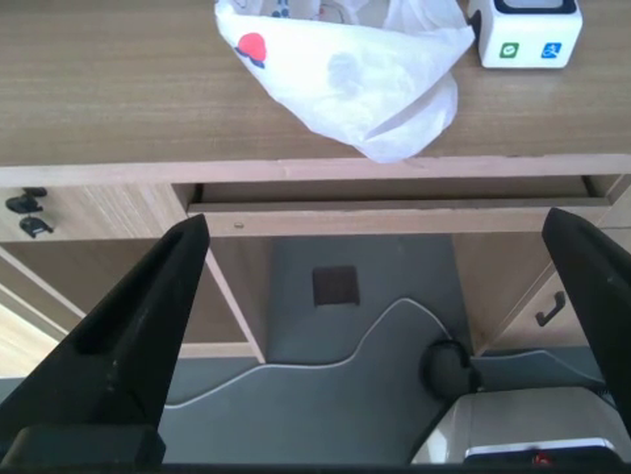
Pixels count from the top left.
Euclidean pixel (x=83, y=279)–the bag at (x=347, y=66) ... 65.3 cm
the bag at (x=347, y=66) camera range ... 35.3 cm
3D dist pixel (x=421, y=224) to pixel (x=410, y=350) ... 58.0 cm
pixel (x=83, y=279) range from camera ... 78.5 cm
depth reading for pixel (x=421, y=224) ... 53.1 cm
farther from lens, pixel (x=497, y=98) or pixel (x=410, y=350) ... pixel (x=410, y=350)
